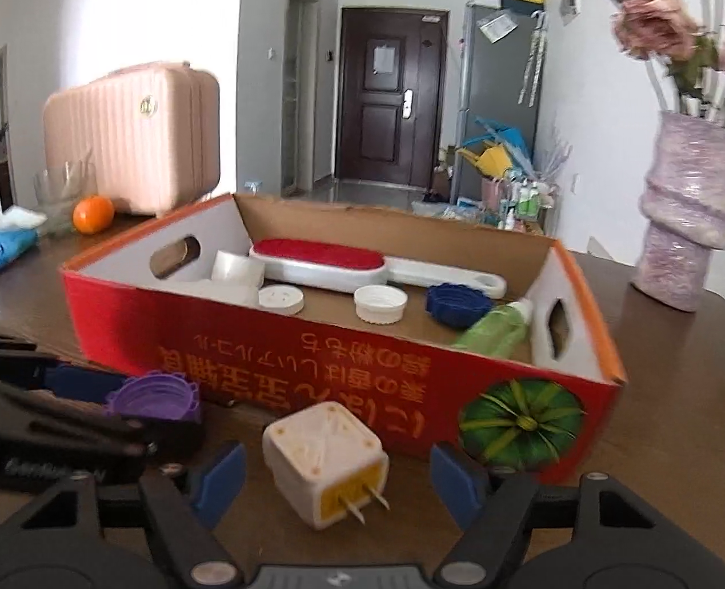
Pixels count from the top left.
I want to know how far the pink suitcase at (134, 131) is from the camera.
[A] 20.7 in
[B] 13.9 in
A
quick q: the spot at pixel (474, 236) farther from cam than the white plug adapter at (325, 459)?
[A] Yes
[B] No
A
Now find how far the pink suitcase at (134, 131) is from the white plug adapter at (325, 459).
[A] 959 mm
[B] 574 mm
B
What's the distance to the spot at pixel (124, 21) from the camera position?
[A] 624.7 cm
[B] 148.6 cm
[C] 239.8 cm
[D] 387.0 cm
C
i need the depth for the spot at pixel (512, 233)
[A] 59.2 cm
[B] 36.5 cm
B
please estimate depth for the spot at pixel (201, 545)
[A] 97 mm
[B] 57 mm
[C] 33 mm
B
